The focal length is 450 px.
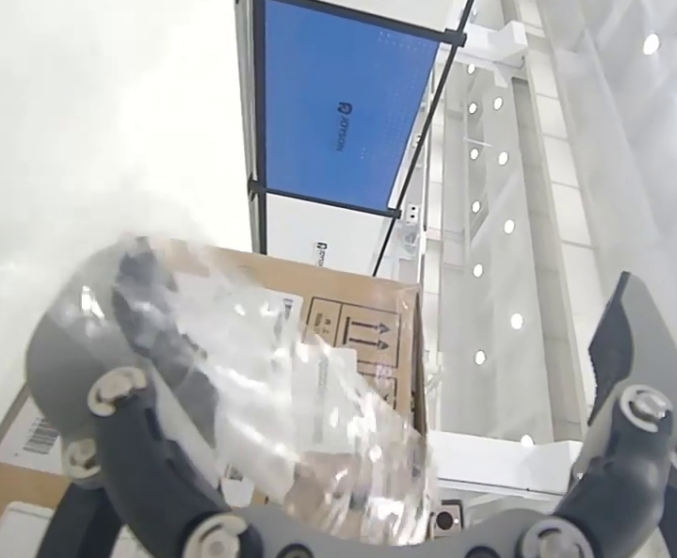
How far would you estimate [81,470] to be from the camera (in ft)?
0.271

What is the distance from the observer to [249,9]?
90.76 inches

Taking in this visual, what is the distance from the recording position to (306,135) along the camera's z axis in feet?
9.496

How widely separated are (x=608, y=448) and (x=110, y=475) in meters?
0.081

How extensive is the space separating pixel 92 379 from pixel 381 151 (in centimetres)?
296.0

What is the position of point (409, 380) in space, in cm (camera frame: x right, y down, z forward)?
(3.4, 4.9, 21.7)

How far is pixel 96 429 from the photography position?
7.9cm

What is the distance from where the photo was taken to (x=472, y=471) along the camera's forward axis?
5384mm

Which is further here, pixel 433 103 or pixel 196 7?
pixel 433 103

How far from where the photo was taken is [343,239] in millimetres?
3687

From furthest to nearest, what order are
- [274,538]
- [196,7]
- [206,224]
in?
1. [206,224]
2. [196,7]
3. [274,538]

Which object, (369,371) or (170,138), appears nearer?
(369,371)

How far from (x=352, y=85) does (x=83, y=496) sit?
8.941 feet

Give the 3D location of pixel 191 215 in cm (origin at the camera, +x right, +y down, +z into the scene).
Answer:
(-10.8, -4.8, 34.1)

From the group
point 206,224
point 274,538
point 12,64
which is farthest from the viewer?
point 206,224

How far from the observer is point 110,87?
0.677ft

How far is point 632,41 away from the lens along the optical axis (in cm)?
497.4

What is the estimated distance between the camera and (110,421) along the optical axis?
3.10 inches

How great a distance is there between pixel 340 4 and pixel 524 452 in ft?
16.747

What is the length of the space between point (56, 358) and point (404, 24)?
2.539m

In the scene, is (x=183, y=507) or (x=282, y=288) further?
(x=282, y=288)

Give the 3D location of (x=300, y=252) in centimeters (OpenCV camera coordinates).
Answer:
(-31.4, -23.1, 392.3)

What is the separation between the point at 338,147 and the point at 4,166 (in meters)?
2.902
